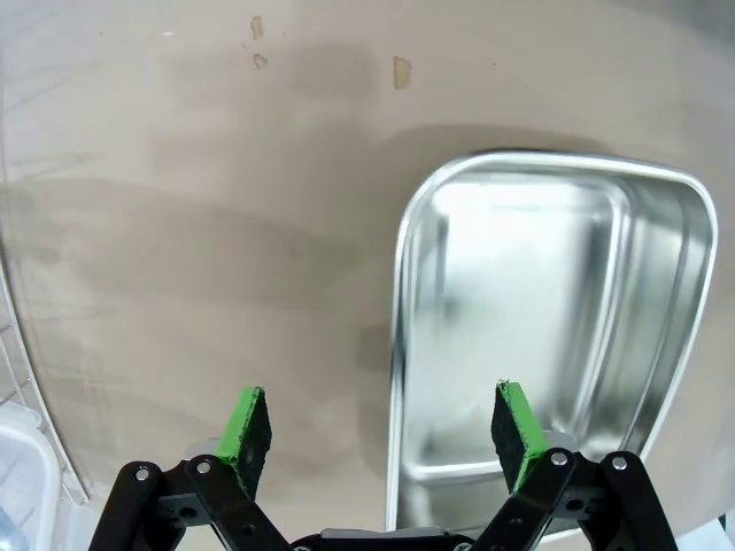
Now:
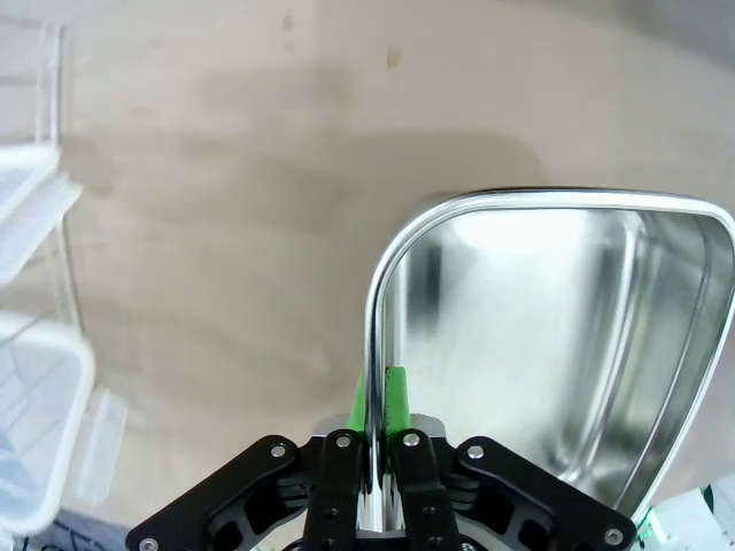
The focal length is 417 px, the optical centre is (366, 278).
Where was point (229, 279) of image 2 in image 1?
[206, 362]
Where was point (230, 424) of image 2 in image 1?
hidden
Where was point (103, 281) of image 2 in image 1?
[63, 359]
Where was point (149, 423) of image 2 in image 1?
hidden
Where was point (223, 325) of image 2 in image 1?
[204, 411]
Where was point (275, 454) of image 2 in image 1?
on the gripper
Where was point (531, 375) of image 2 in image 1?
hidden
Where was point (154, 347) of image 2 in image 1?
[129, 430]
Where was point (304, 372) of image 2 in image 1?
[305, 459]
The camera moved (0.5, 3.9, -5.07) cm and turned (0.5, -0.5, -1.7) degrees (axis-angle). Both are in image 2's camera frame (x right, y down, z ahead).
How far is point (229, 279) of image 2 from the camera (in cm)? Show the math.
Match in image 1: (206, 362)
Lens distortion: too large to triangulate
Depth by eye ~ 23.9 cm
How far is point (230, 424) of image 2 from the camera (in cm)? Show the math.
Match in image 1: hidden, so can't triangulate
Depth by eye ~ 27.7 cm
